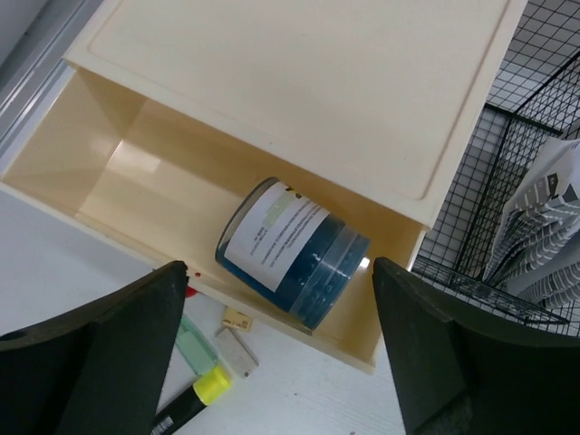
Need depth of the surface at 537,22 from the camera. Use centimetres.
40.6 centimetres
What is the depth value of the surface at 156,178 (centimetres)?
26.4 centimetres
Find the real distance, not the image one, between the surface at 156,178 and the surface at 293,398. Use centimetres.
27.0 centimetres
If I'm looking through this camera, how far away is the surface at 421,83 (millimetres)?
197 millimetres
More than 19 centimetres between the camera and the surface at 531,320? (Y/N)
Y
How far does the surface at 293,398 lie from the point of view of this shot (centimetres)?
38.1 centimetres
